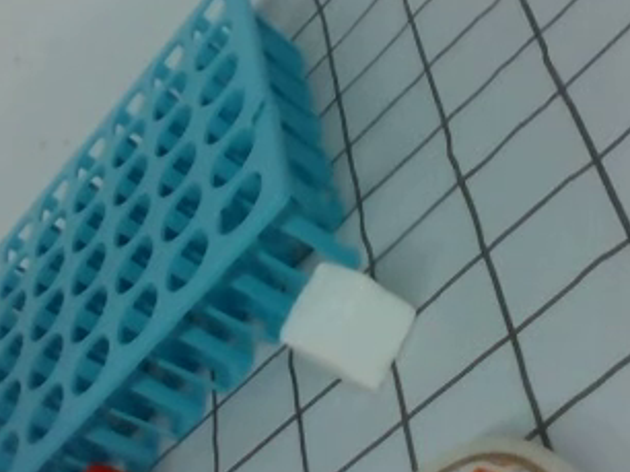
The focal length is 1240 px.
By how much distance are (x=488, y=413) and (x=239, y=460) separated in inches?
4.57

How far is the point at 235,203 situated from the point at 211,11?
5.71 inches

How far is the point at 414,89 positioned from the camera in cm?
45.6

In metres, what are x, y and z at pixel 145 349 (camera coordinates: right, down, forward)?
(-0.059, 0.039, 0.428)

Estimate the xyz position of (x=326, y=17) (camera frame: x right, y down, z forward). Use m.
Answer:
(0.005, -0.094, 0.539)

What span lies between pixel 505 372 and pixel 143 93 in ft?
0.856

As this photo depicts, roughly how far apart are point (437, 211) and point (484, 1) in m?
0.087

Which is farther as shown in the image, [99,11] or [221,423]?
[99,11]

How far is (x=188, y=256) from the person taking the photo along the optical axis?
0.444 m

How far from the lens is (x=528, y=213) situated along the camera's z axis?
0.374m

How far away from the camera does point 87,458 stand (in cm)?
46.6

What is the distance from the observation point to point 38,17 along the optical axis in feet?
1.896

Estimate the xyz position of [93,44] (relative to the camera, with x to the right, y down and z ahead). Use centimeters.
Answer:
(-10.4, -9.0, 58.9)

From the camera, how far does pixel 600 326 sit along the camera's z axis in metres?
0.329

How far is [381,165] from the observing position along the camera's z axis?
449mm

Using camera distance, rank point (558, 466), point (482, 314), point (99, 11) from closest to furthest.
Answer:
1. point (558, 466)
2. point (482, 314)
3. point (99, 11)

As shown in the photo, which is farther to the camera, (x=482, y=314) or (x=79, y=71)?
(x=79, y=71)

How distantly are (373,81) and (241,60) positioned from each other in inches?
2.02

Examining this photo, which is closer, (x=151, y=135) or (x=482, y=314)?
(x=482, y=314)

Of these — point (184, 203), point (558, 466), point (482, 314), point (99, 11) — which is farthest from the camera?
point (99, 11)

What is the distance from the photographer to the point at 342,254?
42.5 centimetres

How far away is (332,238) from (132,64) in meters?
0.213

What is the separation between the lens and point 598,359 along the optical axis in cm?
32.4
